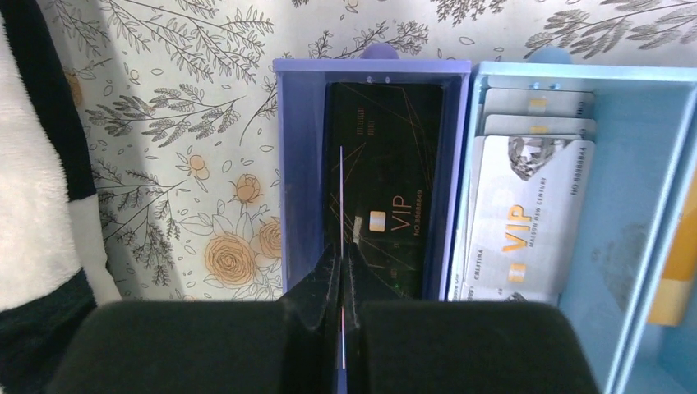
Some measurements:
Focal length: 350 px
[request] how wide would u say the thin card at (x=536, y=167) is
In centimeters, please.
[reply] Approximately 5.4cm.
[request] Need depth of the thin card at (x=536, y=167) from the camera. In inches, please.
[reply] Around 7.1in.
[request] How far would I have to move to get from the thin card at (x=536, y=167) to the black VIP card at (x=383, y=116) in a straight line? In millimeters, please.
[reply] roughly 83mm
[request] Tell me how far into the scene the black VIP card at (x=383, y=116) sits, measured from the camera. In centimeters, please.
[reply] Approximately 18.5cm.
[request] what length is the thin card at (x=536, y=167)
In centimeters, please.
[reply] close to 8.5cm
